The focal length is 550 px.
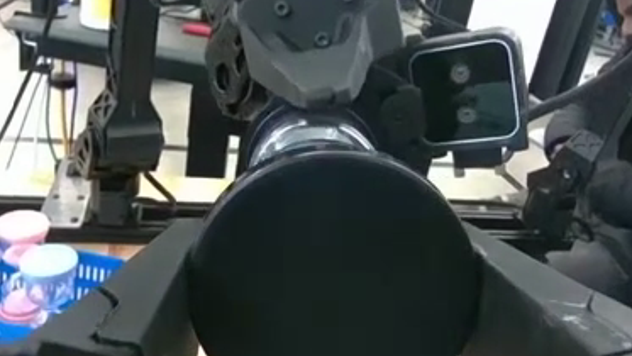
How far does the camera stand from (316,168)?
0.085m

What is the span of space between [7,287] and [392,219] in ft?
1.521

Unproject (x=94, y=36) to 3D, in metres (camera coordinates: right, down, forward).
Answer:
(-0.382, -0.243, 0.911)

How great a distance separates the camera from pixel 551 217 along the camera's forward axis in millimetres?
792

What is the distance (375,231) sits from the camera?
0.288 feet

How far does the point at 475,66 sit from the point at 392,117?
0.137 ft

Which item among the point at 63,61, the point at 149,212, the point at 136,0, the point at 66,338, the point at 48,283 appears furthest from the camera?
the point at 63,61

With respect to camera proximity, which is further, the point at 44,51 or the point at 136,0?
the point at 44,51

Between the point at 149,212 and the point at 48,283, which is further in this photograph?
the point at 149,212

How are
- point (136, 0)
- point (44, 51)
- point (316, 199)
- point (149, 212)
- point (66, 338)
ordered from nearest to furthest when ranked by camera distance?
point (66, 338), point (316, 199), point (136, 0), point (149, 212), point (44, 51)

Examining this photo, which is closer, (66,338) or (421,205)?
(66,338)

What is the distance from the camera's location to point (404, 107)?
0.230 metres

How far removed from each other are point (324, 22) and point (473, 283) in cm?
12.6

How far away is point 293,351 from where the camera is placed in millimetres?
91

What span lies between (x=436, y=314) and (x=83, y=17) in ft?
3.269

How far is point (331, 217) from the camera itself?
87 millimetres

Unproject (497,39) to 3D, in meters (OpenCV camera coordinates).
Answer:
(0.075, -0.057, 0.228)

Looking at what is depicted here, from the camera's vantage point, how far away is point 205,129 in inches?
37.73

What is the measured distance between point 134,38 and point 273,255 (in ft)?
1.654

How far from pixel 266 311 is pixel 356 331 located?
0.049ft

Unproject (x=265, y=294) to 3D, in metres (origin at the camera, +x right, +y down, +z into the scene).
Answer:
(-0.008, 0.018, 0.088)

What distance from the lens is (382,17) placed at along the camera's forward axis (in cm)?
19.5

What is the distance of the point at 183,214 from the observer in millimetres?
698
